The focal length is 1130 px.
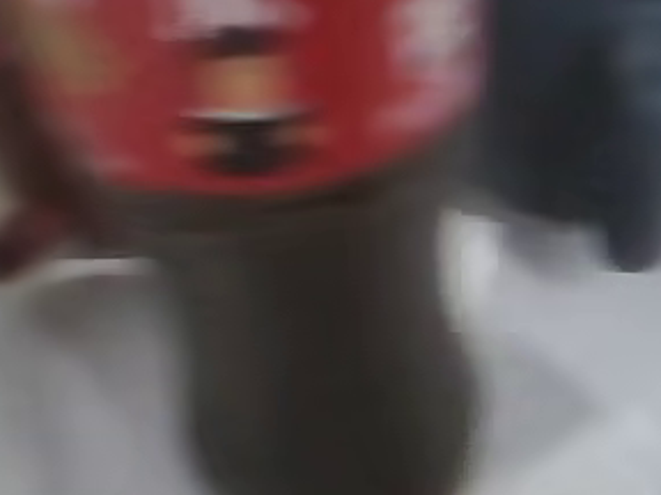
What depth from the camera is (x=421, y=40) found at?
0.14 metres

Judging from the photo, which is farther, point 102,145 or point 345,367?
point 345,367

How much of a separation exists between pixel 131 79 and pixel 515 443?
0.14 meters

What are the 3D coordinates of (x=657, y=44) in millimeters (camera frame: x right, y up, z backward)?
(67, 42, -231)

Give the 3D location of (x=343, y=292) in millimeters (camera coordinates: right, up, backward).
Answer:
(2, -7, -165)

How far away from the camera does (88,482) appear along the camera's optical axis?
0.25 m

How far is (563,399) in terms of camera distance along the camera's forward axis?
0.25 meters

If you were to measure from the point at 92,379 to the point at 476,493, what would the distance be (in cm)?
9.7

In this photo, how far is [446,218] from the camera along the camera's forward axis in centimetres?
17.4

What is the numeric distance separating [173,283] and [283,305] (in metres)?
0.02

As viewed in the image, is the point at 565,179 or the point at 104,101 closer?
the point at 104,101

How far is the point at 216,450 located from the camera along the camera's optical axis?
194mm

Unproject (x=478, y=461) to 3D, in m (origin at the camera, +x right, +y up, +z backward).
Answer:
(0.032, -0.047, -0.243)

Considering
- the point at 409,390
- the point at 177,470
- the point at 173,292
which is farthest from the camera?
the point at 177,470

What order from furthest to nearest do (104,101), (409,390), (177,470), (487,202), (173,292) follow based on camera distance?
(487,202) > (177,470) > (409,390) > (173,292) > (104,101)

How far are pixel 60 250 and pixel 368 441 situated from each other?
0.442ft

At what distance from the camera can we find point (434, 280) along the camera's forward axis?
179 millimetres

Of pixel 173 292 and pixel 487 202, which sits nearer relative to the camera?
pixel 173 292

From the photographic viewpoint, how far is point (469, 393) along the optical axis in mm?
208

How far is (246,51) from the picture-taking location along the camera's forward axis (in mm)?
131

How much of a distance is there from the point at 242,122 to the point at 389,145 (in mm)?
20

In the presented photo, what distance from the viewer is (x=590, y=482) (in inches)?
9.23

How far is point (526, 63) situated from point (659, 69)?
3.7 cm
